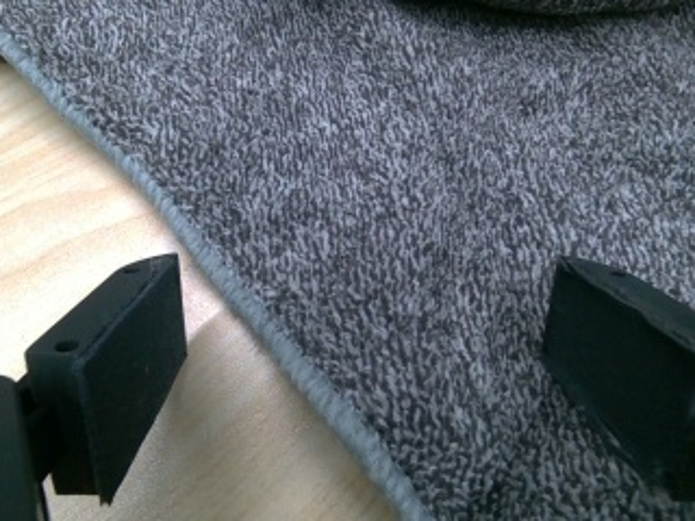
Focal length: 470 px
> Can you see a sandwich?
nope
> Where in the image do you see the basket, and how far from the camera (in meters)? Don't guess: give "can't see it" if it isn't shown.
can't see it
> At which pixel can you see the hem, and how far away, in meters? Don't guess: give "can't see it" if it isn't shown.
(x=222, y=278), 0.095 metres
